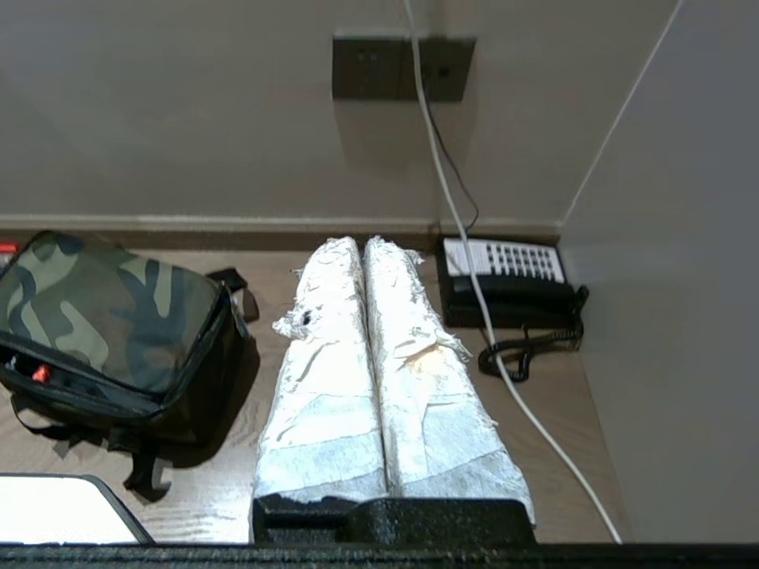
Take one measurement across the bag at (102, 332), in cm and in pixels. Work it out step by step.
Actual span ≈ 36.3 cm
Opposite edges: (2, 273), (225, 405)
Span in the image = sqrt((225 - 2)^2 + (405 - 273)^2) = 259 px
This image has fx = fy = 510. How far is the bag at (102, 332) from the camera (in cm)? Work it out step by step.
Depth = focal length * actual span / span in the image = 510 * 36.3 / 259 = 71.5 cm
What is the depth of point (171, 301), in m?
0.683
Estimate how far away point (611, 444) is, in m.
0.730
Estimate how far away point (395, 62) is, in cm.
64.8
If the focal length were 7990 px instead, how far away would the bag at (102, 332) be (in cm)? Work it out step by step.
Depth = focal length * actual span / span in the image = 7990 * 36.3 / 259 = 1119.8 cm
